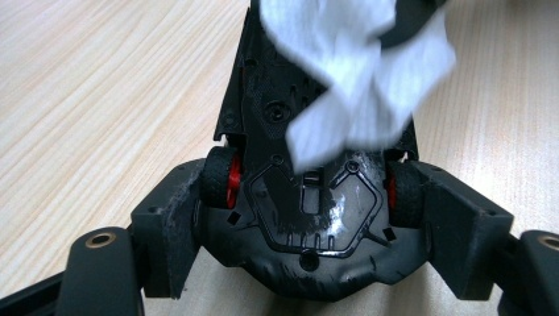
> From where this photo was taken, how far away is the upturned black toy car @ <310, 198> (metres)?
0.080 metres
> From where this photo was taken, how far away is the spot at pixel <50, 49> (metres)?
0.218 metres
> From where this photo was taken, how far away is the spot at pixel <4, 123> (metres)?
0.179 metres
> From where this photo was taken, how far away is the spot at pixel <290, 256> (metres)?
0.073 metres
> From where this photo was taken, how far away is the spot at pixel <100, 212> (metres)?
0.132 metres
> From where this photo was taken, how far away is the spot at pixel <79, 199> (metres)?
0.138 metres
